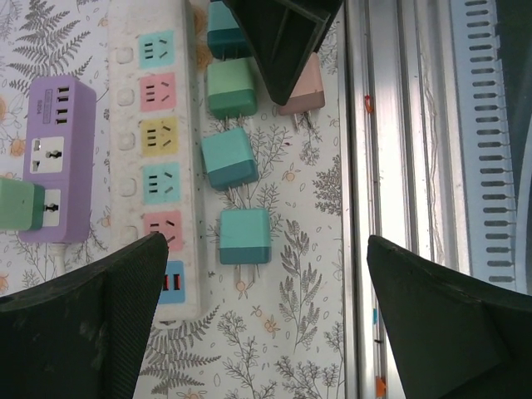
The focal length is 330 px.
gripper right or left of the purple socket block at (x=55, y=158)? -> right
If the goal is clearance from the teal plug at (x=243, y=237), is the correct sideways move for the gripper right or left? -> right
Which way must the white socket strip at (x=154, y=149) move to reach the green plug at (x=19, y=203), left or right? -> left
